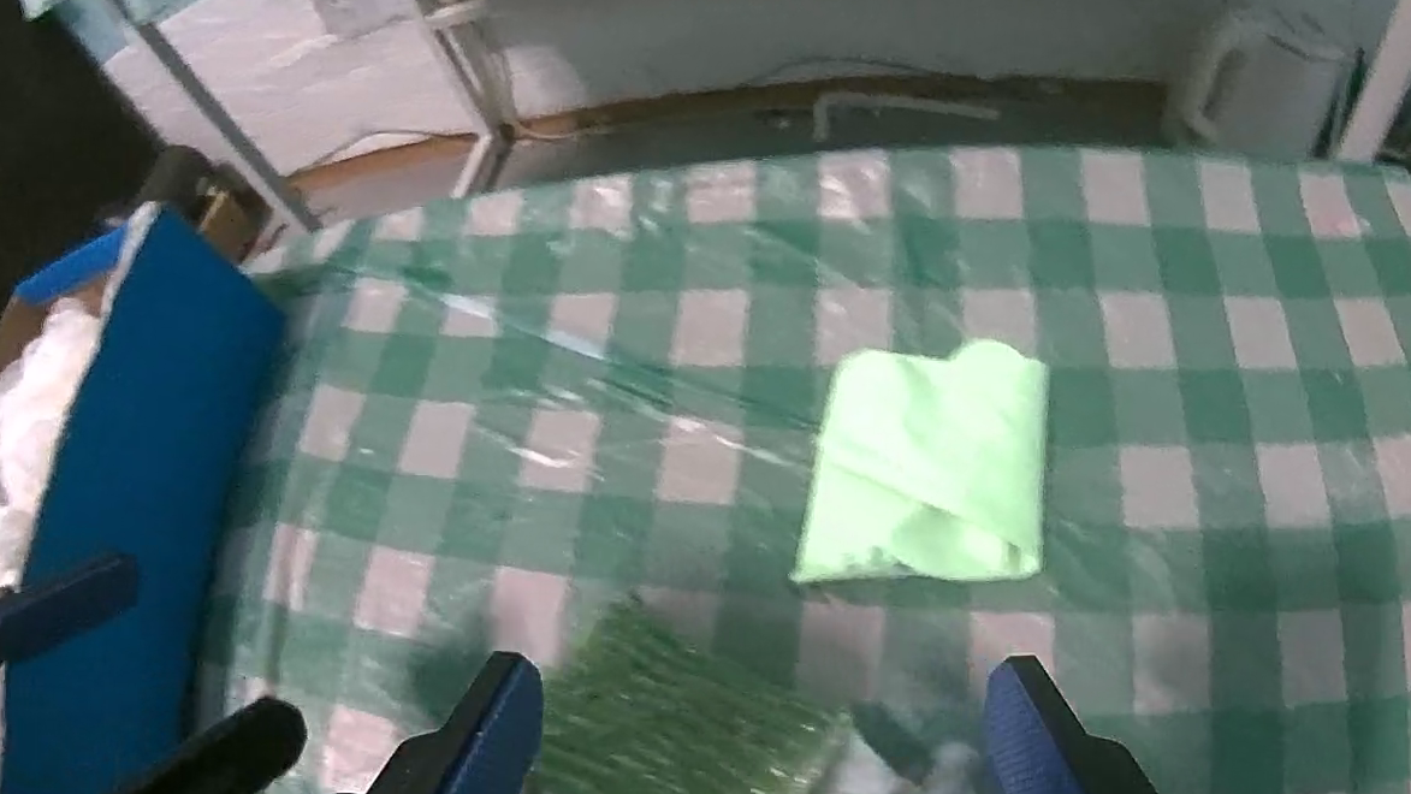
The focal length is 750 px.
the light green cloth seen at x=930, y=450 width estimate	84 mm.
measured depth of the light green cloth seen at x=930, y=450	263 mm.
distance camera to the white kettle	547 mm.
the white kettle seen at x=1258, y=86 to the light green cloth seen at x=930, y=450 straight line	648 mm.
